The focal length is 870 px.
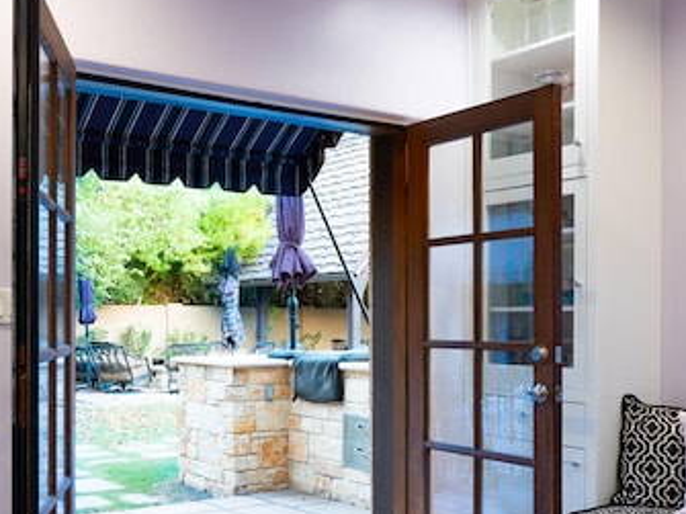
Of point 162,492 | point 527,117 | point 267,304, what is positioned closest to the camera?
point 527,117

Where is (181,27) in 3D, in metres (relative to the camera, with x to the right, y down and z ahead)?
(-0.58, -0.82, 3.15)

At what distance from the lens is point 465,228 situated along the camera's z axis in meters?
3.58

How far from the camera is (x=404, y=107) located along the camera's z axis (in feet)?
12.4

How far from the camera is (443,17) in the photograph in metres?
3.97

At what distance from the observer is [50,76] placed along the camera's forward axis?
94.2 inches

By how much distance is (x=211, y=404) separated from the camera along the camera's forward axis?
20.2 feet

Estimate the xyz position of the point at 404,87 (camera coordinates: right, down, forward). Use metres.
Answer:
(0.25, -0.71, 3.79)

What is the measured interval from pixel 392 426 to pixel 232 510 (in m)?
1.96

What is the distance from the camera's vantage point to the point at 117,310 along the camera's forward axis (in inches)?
605

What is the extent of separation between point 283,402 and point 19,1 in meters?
4.47

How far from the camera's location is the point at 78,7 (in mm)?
2933

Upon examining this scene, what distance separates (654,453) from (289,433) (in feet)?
10.8

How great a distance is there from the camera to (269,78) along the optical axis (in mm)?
3371

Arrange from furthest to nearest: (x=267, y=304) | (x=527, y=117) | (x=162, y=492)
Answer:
(x=267, y=304) > (x=162, y=492) > (x=527, y=117)

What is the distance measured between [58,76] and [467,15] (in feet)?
6.98

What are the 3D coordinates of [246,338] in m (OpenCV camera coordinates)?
(-1.85, 1.57, 16.57)

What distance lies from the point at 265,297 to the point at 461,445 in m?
13.3

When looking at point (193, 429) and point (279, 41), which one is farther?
point (193, 429)

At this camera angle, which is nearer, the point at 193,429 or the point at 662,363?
the point at 662,363

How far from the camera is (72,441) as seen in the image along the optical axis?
272 cm

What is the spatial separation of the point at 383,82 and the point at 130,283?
1316 cm

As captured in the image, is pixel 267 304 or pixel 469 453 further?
pixel 267 304
